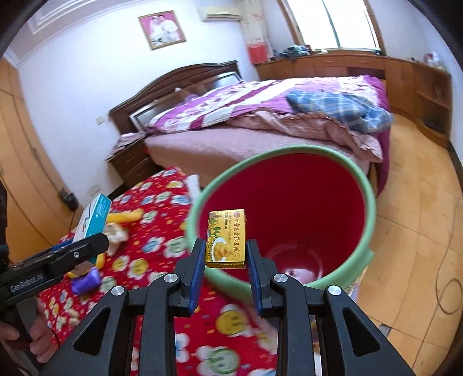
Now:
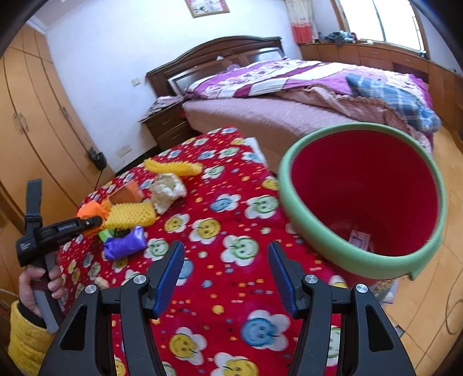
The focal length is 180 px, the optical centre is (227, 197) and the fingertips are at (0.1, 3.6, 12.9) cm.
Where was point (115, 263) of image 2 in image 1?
[82, 298]
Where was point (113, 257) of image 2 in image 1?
[78, 293]
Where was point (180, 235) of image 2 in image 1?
[121, 273]
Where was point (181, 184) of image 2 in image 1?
[121, 231]
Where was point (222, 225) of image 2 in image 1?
[149, 264]
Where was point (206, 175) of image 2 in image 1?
[144, 220]
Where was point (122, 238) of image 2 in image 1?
[84, 277]
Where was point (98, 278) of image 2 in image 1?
[71, 310]
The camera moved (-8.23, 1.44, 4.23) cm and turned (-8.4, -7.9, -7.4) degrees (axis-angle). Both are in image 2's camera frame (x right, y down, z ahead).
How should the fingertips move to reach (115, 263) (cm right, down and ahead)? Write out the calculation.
In image 1: (82, 298)
Lens distortion: too large to triangulate
Depth ≈ 22.4 cm
Right of the camera ≈ -17.4 cm
Down from the camera ≈ 10.2 cm
Offset = (right, down, depth) − fingertips = (-17.4, 10.2, 22.4) − (0.1, 3.6, 12.9) = (-17.5, 6.6, 9.5) cm
Would closing now pinch that exact spot? no
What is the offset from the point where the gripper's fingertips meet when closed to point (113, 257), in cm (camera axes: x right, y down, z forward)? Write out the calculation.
In image 1: (78, 293)
Lens distortion: too large to triangulate
Depth ≈ 20.9 cm
Right of the camera ≈ -16.5 cm
Down from the camera ≈ 8.7 cm
Offset = (right, down, depth) − fingertips = (-16.5, 8.7, 20.9) − (0.1, 3.6, 12.9) = (-16.6, 5.1, 8.0) cm
Would closing now pinch that exact spot? no
